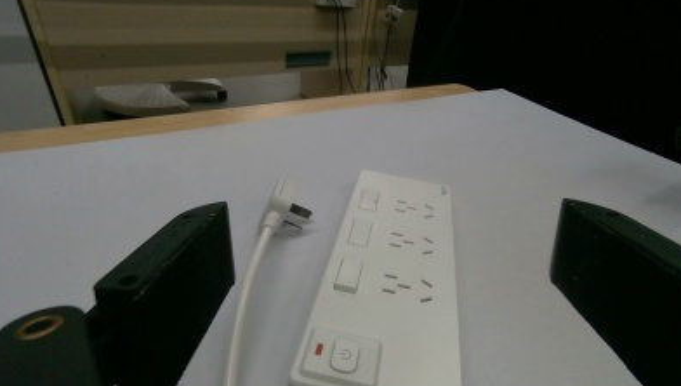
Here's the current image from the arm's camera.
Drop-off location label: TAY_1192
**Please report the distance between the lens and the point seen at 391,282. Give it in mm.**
240 millimetres

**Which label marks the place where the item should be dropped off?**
The drop-off location label is TAY_1192.

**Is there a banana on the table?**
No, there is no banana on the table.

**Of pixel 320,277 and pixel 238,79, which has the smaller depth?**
pixel 320,277

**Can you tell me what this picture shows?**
A white power strip and a white plug on a cord lie on a pale tabletop, between the dark jaws of a gripper.

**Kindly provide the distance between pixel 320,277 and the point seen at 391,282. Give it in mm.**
57 millimetres

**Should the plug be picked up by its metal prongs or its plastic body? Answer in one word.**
Body

